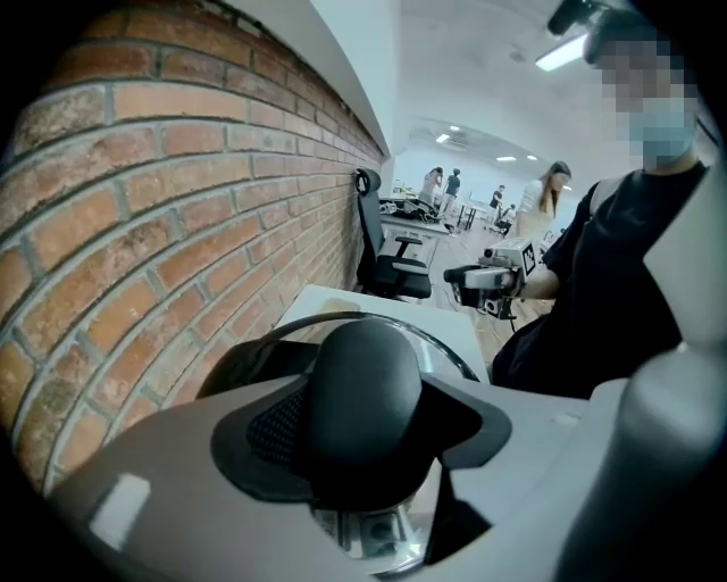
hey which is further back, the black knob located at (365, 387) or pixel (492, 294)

pixel (492, 294)

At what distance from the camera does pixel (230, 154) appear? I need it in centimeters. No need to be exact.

approx. 20 centimeters

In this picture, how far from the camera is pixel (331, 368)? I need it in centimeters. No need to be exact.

approx. 10 centimeters

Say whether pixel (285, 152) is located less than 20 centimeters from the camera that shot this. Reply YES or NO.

NO

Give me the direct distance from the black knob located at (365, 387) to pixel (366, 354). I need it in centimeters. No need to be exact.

approx. 2 centimeters

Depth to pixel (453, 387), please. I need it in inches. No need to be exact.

approx. 3 inches

